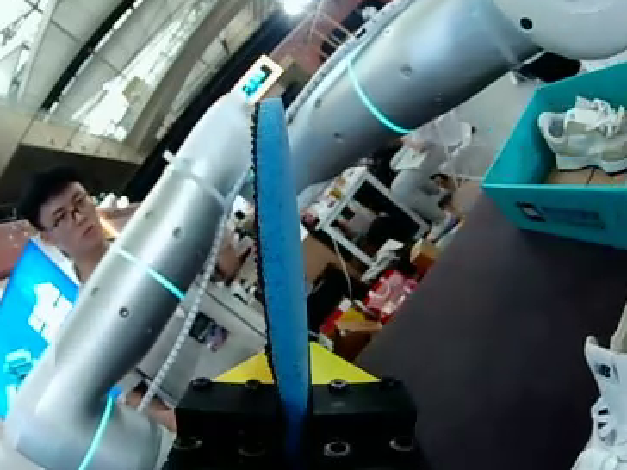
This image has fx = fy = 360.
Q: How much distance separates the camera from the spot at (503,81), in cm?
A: 314 cm
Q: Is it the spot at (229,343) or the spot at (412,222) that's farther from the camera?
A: The spot at (412,222)
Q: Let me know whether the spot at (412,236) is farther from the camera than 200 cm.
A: Yes
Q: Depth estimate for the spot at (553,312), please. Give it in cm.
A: 49 cm
